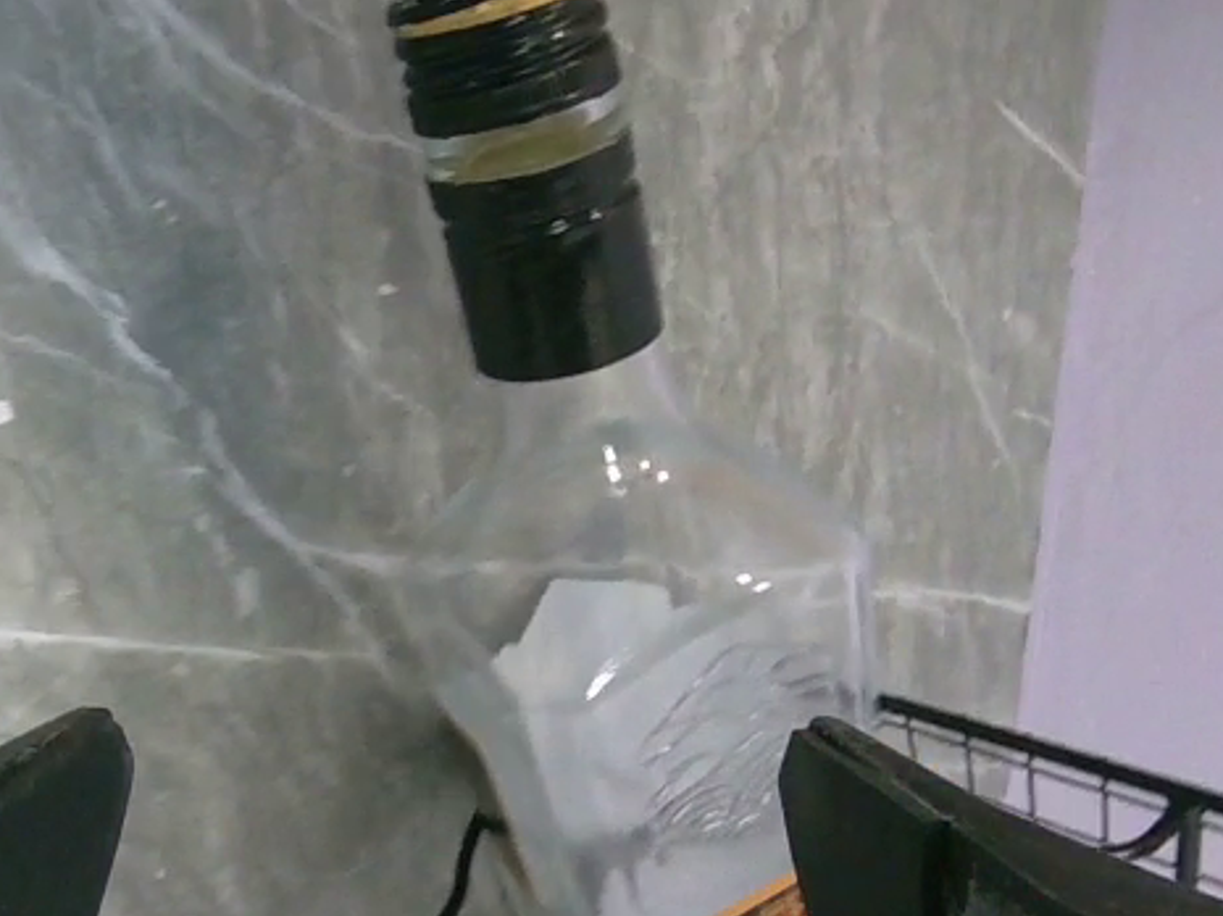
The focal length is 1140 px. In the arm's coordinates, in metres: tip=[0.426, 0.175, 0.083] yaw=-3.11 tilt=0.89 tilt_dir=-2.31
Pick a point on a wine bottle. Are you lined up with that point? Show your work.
Wine bottle: at (635, 593)
Going straight down, the gripper lands at: (191, 615)
Error right in the picture ~ 0.035 m
Error up in the picture ~ 0.014 m
Picture right, in the arm's axes = (cos(yaw), sin(yaw)) = (cos(-3.11), sin(-3.11)) = (-1.000, -0.032)
Picture up, in the arm's axes = (-sin(yaw), cos(yaw)) = (0.032, -1.000)
Move = error right * picture right + error up * picture up = 0.035 * (-1.000, -0.032) + 0.014 * (0.032, -1.000) = (-0.035, -0.015) m
New position = tip + move = (0.426, 0.175) + (-0.035, -0.015) = (0.391, 0.160) m
Distance to move = sqrt((-0.035)**2 + (-0.015)**2) = 0.038 m
Lined up (within 0.02 m)? 0.038 >= 0.02, so no
